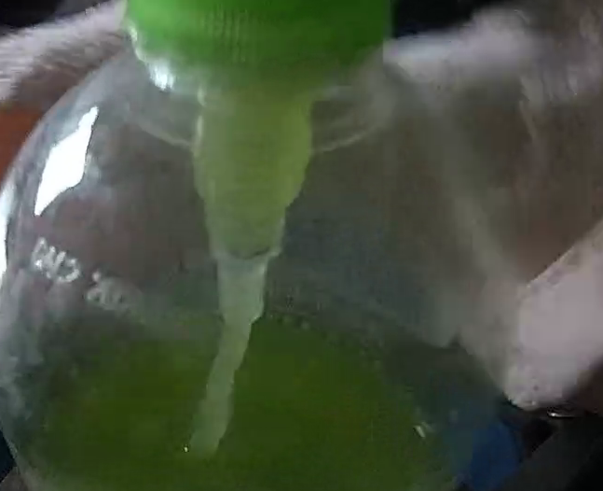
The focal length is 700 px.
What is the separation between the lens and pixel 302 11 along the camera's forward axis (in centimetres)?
7.6

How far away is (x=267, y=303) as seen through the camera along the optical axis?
0.083 metres

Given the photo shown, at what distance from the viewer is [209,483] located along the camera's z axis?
86 mm

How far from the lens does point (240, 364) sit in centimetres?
8.4

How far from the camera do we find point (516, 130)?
4.76 inches

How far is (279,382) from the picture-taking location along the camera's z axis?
0.279ft

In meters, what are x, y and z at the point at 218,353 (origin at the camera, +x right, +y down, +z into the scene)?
(-0.010, 0.013, 0.084)

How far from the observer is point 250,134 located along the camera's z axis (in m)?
0.080

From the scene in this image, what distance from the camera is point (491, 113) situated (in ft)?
0.398

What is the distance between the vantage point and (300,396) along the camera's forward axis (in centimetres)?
8.6

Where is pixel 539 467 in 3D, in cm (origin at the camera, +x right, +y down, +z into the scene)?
(3.3, 3.0, 8.7)
